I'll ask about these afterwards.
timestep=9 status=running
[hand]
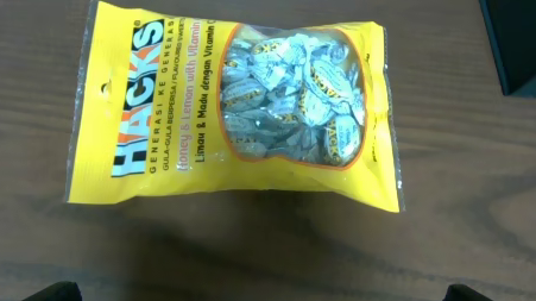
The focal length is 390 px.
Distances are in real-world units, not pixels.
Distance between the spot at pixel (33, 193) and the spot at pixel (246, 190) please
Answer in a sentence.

The distance separating the spot at pixel (33, 193) and the spot at pixel (246, 190) is roughly 11.0 cm.

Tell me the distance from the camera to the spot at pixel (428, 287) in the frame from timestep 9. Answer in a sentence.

As far as I can tell, the spot at pixel (428, 287) in the frame from timestep 9 is 19.8 cm from the camera.

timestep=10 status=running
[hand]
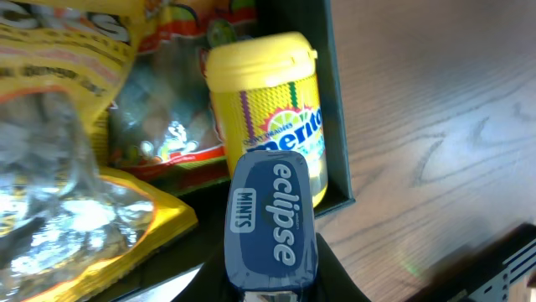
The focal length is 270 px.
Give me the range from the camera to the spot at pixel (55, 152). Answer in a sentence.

In camera coordinates, the spot at pixel (55, 152) has a depth of 10.5 cm.

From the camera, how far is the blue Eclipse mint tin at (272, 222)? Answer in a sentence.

The distance from the camera to the blue Eclipse mint tin at (272, 222) comes out to 7.2 cm.

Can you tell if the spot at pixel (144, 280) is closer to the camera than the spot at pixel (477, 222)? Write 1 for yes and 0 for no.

1

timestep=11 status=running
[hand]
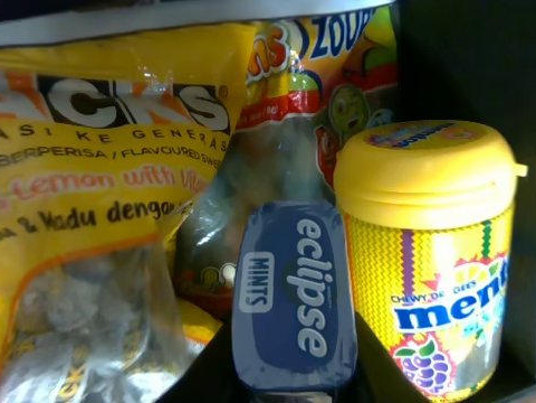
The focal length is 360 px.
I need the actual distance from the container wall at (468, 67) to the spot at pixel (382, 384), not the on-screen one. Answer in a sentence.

As the crow flies, the container wall at (468, 67) to the spot at pixel (382, 384) is 11.2 cm.

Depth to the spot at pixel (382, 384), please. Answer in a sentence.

The spot at pixel (382, 384) is at a depth of 5.9 cm.

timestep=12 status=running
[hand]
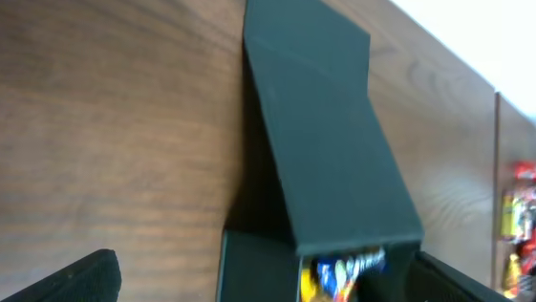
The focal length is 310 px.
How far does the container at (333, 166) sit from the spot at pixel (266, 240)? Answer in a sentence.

The Euclidean distance from the spot at pixel (266, 240) to the container at (333, 166) measures 9.1 cm.

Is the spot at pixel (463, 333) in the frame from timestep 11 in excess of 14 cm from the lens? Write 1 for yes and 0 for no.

0

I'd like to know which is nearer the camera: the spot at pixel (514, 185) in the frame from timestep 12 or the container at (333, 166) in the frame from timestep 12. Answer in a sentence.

Between the spot at pixel (514, 185) in the frame from timestep 12 and the container at (333, 166) in the frame from timestep 12, the one that comes first in depth is the container at (333, 166) in the frame from timestep 12.

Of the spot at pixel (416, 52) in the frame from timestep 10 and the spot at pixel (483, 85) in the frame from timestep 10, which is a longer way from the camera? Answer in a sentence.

Of the two, the spot at pixel (416, 52) in the frame from timestep 10 and the spot at pixel (483, 85) in the frame from timestep 10, the farther is the spot at pixel (483, 85) in the frame from timestep 10.

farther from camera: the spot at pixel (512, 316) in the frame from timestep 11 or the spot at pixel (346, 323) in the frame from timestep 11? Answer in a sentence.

Of the spot at pixel (512, 316) in the frame from timestep 11 and the spot at pixel (346, 323) in the frame from timestep 11, the more distant from the viewpoint is the spot at pixel (512, 316) in the frame from timestep 11.

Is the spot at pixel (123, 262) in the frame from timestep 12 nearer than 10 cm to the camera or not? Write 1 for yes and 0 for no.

0

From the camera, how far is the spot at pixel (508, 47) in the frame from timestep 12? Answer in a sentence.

Relative to the camera, the spot at pixel (508, 47) in the frame from timestep 12 sits at a depth of 64.3 cm.

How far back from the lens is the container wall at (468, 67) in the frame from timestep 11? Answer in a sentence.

Seen from the camera, the container wall at (468, 67) in the frame from timestep 11 lies at a depth of 12.2 cm.

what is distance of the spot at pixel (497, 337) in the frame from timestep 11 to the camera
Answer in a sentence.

The distance from the camera to the spot at pixel (497, 337) in the frame from timestep 11 is 11.6 cm.

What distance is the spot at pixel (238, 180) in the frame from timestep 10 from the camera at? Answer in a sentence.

The z-distance from the camera to the spot at pixel (238, 180) in the frame from timestep 10 is 8.0 cm.

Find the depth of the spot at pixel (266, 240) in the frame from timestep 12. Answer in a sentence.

The distance from the camera to the spot at pixel (266, 240) in the frame from timestep 12 is 22.6 cm.

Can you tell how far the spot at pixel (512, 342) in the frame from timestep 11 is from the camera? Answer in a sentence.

The spot at pixel (512, 342) in the frame from timestep 11 lies at roughly 12.9 cm from the camera.

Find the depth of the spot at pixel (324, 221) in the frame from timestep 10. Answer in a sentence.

The spot at pixel (324, 221) in the frame from timestep 10 has a depth from the camera of 25.8 cm.

